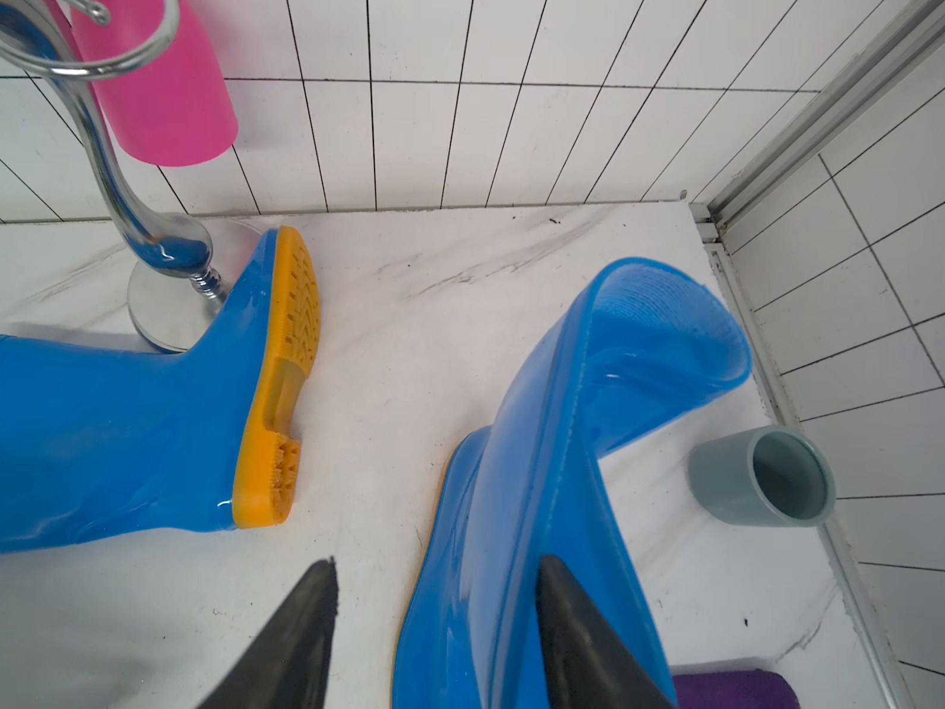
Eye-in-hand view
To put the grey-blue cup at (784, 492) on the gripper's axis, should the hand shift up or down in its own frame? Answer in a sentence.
In the tool frame, pointing straight at the grey-blue cup at (784, 492) requires the gripper to move down.
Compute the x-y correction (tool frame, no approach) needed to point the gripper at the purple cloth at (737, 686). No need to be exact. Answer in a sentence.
Adjust 241 mm to the right and 281 mm down.
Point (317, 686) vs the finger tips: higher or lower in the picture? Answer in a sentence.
Point (317, 686) is lower in the picture.
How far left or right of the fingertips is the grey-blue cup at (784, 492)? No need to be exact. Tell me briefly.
311 mm to the right or so.
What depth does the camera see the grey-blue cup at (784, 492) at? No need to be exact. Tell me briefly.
About 359 mm.
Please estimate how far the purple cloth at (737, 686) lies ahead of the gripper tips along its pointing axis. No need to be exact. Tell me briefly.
Looks like 115 mm.
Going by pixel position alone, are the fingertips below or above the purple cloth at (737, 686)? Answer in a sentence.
In the image, the fingertips are above the purple cloth at (737, 686).
